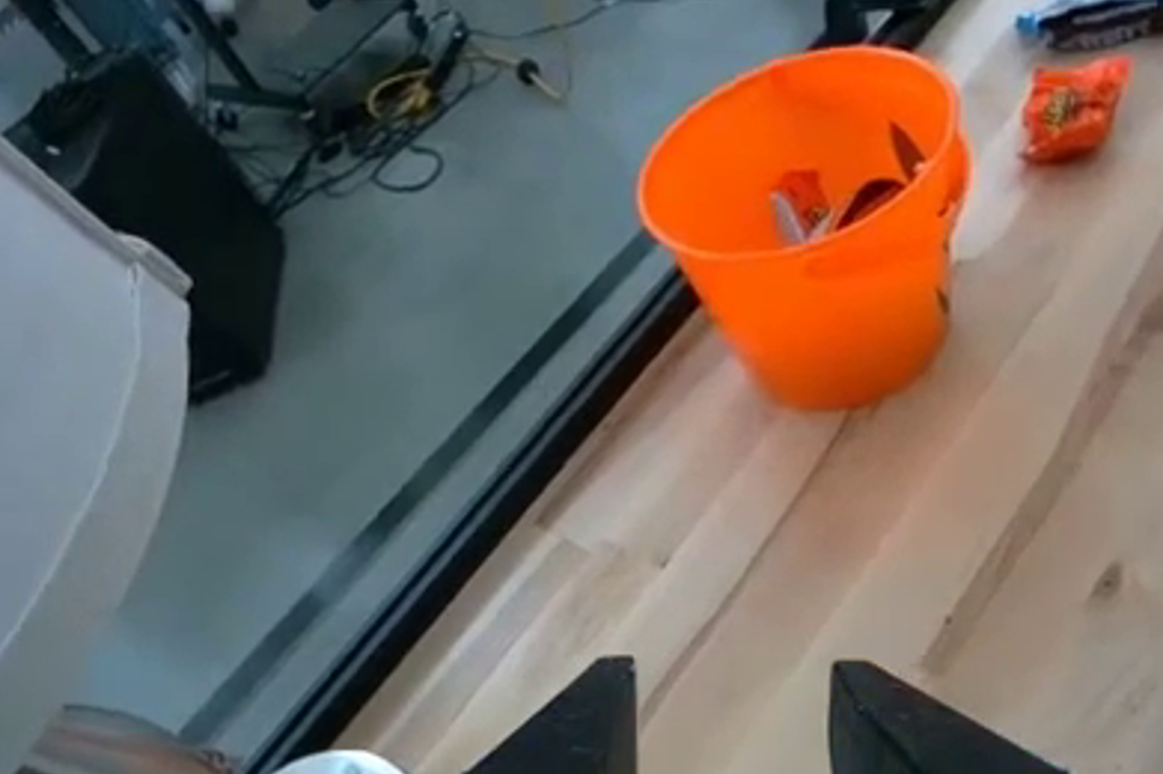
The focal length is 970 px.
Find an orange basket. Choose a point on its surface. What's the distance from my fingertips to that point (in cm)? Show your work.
Where the fingertips would meet: pixel (737, 701), depth ~ 11.0 cm
Orange basket: pixel (828, 305), depth ~ 42.0 cm
Forward = object depth - fingertip depth = 42.0 - 11.0 = 31.0 cm
Right of the fingertips ~ 6.8 cm
Down from the fingertips ~ -11.8 cm
Total distance = sqrt(forward**2 + right**2 + down**2) = sqrt(31.0**2 + 6.8**2 + (-11.8)**2) = 33.9 cm
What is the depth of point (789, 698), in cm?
40.4
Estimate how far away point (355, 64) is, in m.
3.075
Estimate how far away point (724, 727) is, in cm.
40.7
